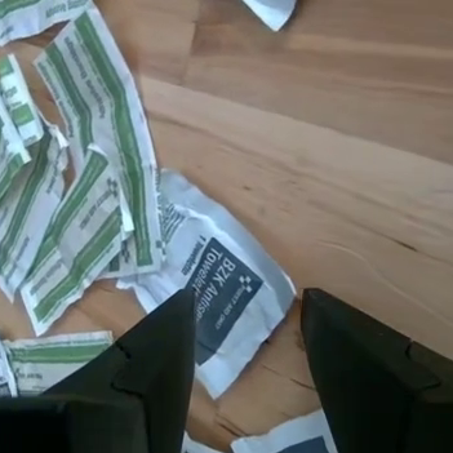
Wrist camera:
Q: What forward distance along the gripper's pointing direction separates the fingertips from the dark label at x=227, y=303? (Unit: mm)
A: 11 mm in the pointing direction.
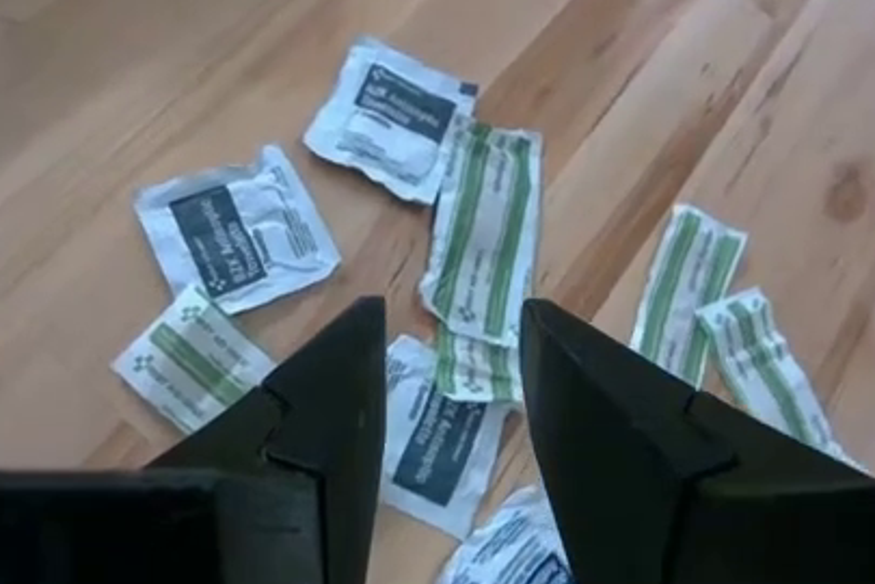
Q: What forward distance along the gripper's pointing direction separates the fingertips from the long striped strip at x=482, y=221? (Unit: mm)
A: 145 mm in the pointing direction.
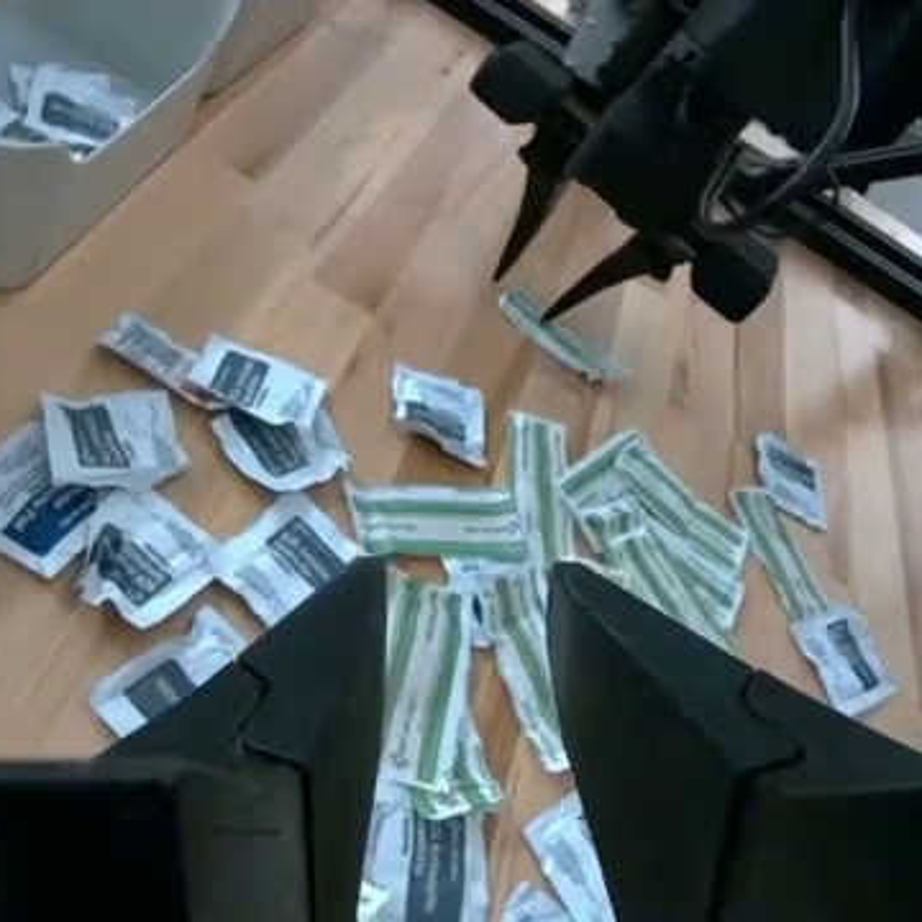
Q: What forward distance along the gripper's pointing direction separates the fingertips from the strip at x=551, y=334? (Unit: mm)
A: 386 mm in the pointing direction.
